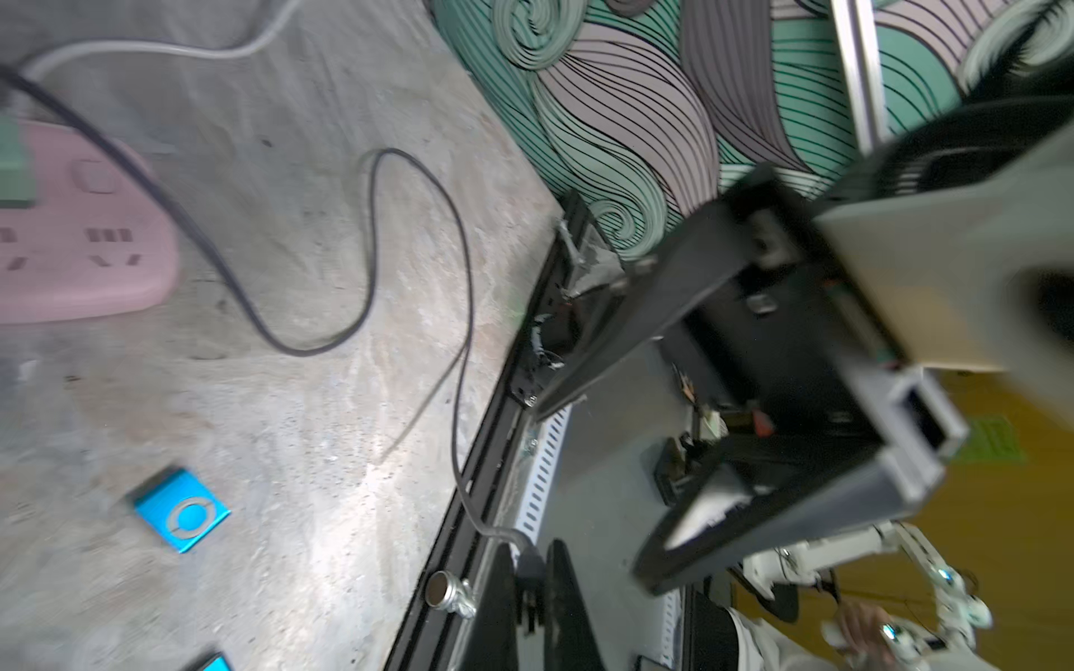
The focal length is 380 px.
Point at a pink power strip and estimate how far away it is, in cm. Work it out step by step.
Pixel: (87, 250)
Endpoints: (89, 142), (89, 316)
Apparent span = 316 − 142 = 174 px
Physical span ≈ 9.5 cm
Depth = focal length × physical span ÷ apparent span = 380 × 9.5 ÷ 174 = 20.7 cm
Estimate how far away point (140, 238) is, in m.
0.23
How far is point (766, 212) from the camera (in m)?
0.12
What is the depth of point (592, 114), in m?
0.59
